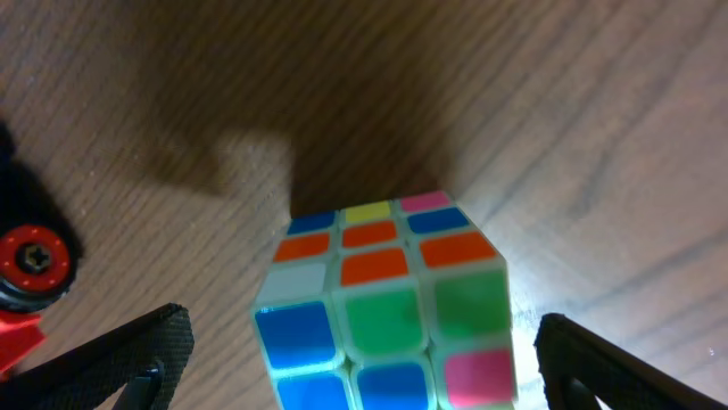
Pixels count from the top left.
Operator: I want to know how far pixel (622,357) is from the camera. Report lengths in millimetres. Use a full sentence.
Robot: The estimated depth of pixel (622,357) from the camera is 69 millimetres.
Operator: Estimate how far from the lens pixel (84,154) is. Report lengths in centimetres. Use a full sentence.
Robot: Along the camera's viewing axis, pixel (84,154) is 12.6 centimetres out.
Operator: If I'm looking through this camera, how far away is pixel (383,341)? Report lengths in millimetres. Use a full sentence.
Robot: Pixel (383,341) has a depth from the camera of 80 millimetres.
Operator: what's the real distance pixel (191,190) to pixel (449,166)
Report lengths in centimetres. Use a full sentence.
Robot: Going straight from pixel (191,190) to pixel (449,166) covers 9.0 centimetres.
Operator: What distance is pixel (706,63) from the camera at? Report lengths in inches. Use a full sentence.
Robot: From the viewpoint of this photo, pixel (706,63) is 4.5 inches away.
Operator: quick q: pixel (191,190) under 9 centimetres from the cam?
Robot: No.
